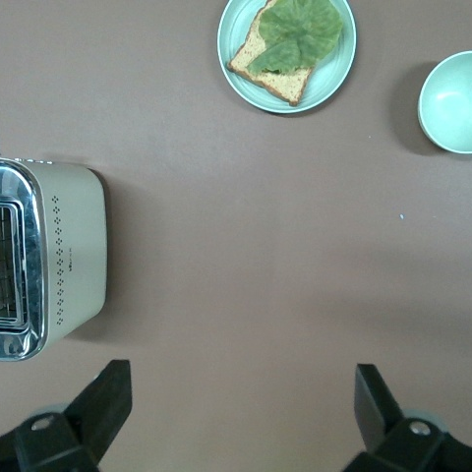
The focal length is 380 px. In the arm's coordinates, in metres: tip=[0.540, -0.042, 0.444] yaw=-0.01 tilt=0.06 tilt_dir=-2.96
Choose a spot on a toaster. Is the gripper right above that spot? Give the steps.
Toaster: at (31, 215)
Where the gripper would land: (277, 251)
Gap right in the picture ≈ -0.282 m
Gap up in the picture ≈ 0.068 m
Picture right, in the arm's axes = (cos(yaw), sin(yaw)) = (cos(-0.01), sin(-0.01)) = (1.000, -0.010)
Picture up, in the arm's axes = (-sin(yaw), cos(yaw)) = (0.010, 1.000)
Move = gap right × picture right + gap up × picture up = -0.282 × (1.000, -0.010) + 0.068 × (0.010, 1.000) = (-0.281, 0.071) m
New position = tip + move = (0.540, -0.042) + (-0.281, 0.071) = (0.259, 0.029) m
Distance to move = √((-0.281)² + 0.071²) = 0.290 m
Lined up (within 0.02 m)? 0.290 ≥ 0.02, so no
